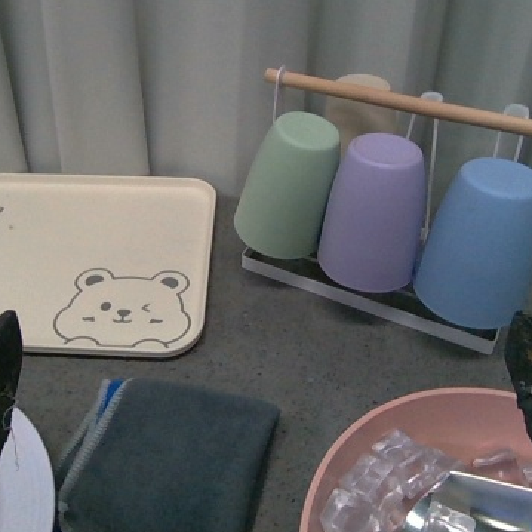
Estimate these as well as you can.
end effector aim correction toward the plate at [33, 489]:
Left by 109 mm / down by 254 mm.
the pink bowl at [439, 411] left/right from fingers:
Right by 118 mm.
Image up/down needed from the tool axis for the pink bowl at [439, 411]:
Down.
